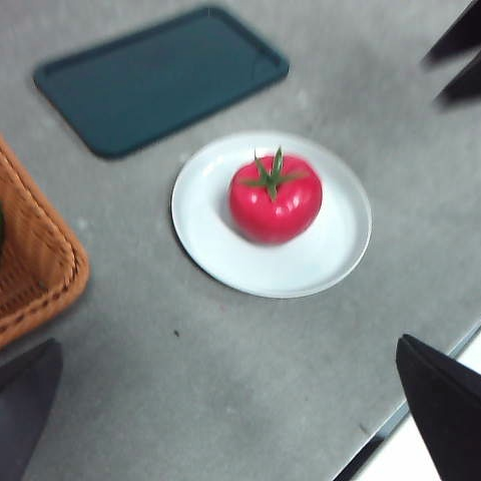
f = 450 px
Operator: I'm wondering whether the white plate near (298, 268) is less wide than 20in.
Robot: yes
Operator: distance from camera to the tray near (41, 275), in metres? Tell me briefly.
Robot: Along the camera's viewing axis, the tray near (41, 275) is 0.359m out.
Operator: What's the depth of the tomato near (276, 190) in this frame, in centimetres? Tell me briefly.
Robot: The tomato near (276, 190) lies at roughly 39.0cm from the camera.
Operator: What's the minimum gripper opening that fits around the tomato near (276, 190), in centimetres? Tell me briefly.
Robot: The breadth of the tomato near (276, 190) is about 8.2cm.
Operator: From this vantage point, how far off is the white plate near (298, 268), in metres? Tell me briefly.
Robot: In this image, the depth of the white plate near (298, 268) is roughly 0.409m.
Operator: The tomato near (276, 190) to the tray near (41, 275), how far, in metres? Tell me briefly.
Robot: The tomato near (276, 190) and the tray near (41, 275) sit about 0.203m from each other.
